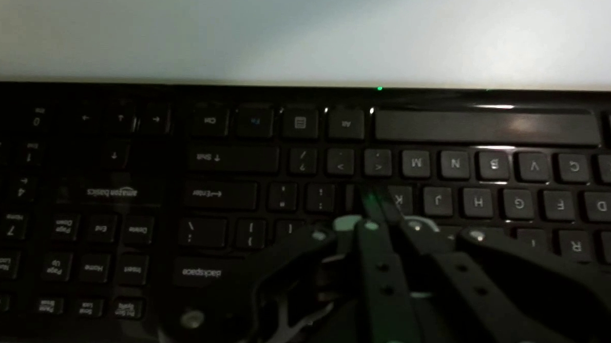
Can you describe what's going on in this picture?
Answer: A black keyboard appears upside down in dim light, with a pale surface visible beyond its edge. A dark mechanical gripper reaches in from the bottom and covers some of the keys.
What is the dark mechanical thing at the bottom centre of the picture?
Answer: It is a black gripper reaching over the keys.
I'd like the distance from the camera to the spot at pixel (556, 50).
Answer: 215 mm.
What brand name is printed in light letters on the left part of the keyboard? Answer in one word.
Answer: amazonbasics
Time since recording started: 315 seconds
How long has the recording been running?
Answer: 315 seconds
